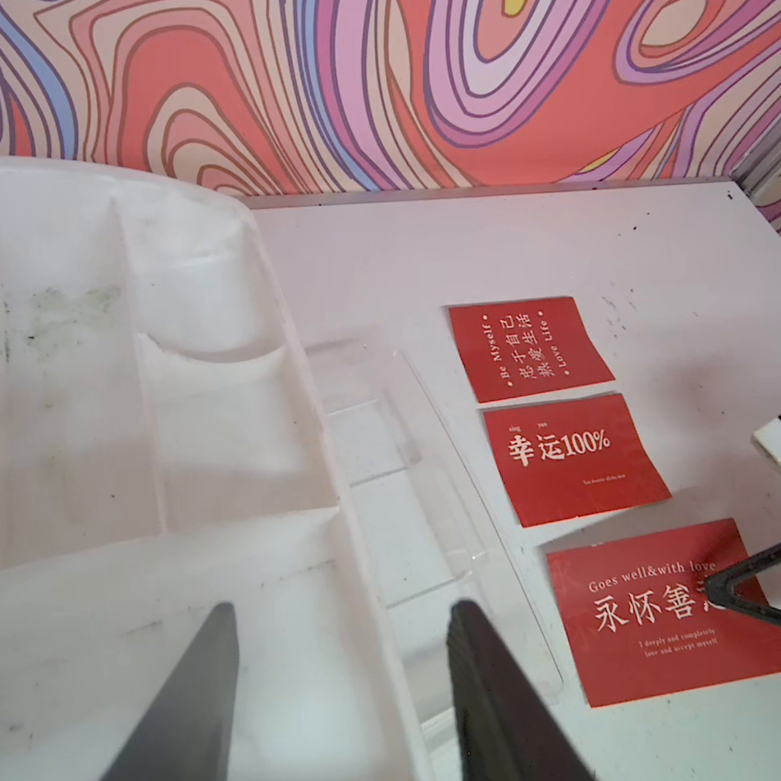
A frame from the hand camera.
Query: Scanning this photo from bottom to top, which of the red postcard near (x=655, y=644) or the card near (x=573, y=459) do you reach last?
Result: The card.
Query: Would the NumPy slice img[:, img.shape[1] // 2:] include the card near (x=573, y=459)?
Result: Yes.
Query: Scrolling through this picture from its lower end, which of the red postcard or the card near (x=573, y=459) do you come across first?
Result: The red postcard.
